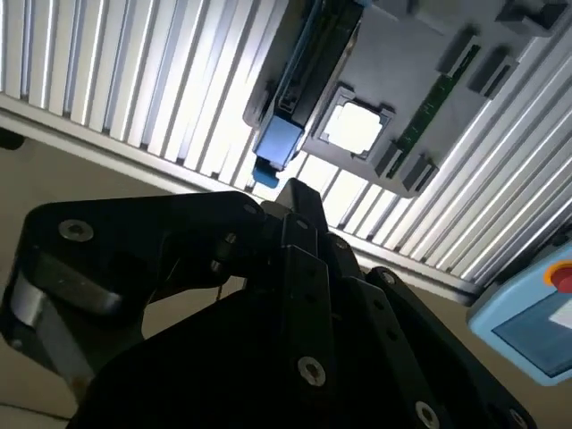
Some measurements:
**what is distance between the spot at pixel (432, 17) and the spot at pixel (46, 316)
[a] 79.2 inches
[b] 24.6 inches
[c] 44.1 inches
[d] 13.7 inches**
d

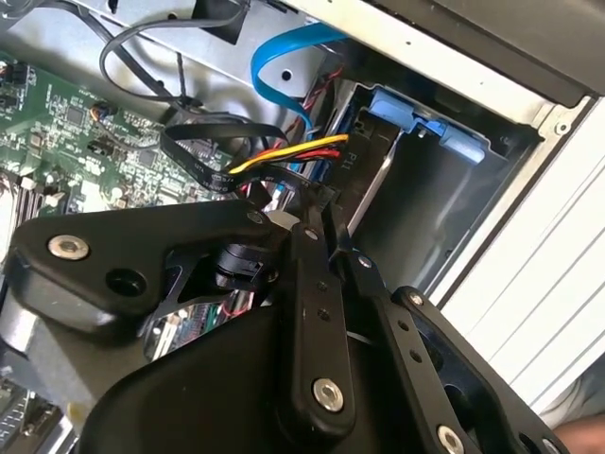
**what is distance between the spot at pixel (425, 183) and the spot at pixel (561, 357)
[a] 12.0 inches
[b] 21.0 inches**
a

